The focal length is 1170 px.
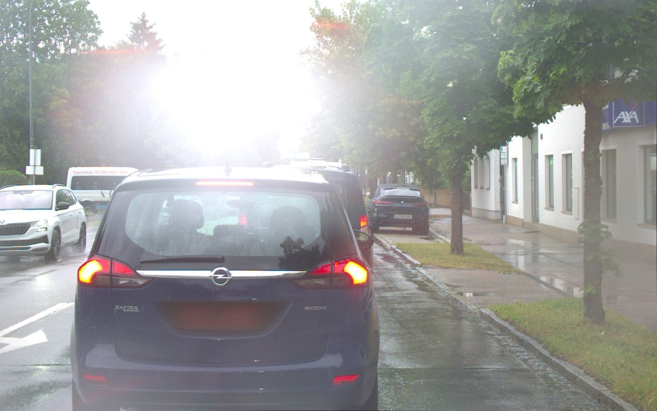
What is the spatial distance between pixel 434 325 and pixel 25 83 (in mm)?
46576

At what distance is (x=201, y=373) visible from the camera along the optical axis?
20.4 feet

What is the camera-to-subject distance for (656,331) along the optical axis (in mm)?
11716

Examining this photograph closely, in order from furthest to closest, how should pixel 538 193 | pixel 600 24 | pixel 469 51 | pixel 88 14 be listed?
pixel 88 14 → pixel 538 193 → pixel 469 51 → pixel 600 24

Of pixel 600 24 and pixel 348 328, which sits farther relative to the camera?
pixel 600 24

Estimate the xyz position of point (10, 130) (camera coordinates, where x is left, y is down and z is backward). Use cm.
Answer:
(1353, -303, -5030)

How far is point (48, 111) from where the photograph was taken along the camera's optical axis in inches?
2005

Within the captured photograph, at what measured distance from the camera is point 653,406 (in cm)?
770

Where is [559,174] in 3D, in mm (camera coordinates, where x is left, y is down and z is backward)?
(-7086, -822, -35531)

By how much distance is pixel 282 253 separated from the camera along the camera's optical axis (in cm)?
644

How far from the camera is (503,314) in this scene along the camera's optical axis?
44.3 feet

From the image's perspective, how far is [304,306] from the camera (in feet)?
20.6

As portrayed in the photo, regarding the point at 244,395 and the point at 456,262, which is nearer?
the point at 244,395

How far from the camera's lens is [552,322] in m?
12.1

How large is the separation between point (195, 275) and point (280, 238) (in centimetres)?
50

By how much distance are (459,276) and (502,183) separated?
30.2 meters

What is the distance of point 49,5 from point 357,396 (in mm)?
48305

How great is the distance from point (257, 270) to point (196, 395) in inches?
28.6

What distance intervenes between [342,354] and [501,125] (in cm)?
1751

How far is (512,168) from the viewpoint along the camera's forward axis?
4891 cm

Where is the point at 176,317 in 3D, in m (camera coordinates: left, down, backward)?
(0.80, 0.62, -6.27)

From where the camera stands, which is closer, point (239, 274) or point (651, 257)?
point (239, 274)

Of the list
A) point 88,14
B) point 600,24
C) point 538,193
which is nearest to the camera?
point 600,24
